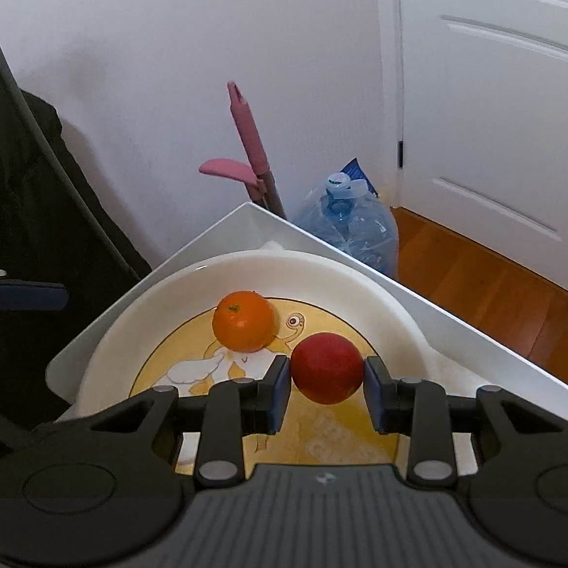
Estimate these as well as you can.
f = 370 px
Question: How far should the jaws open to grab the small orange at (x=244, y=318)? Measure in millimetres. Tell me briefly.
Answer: Around 37 millimetres across.

